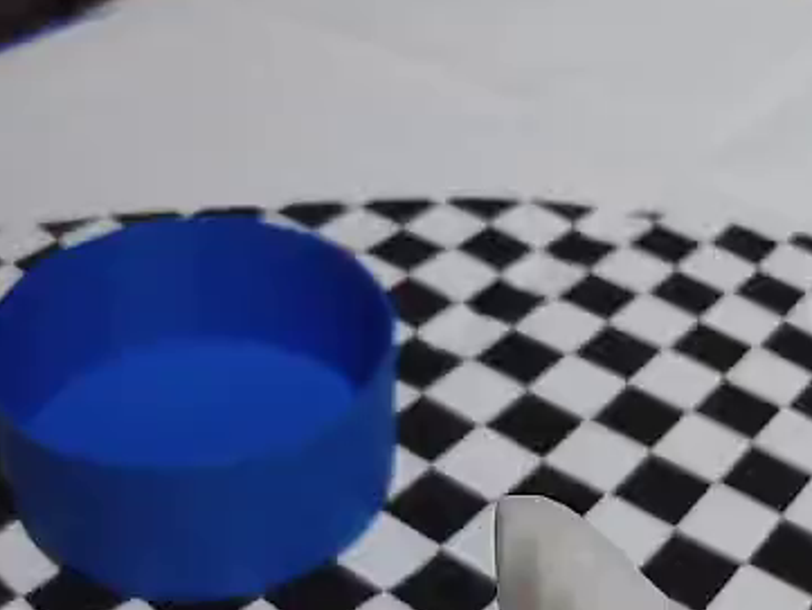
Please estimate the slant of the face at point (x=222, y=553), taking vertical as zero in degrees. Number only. 0
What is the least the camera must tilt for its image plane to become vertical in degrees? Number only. 35
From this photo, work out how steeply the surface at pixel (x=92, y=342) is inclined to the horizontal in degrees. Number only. 87
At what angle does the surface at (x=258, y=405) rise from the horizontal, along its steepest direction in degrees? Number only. 1
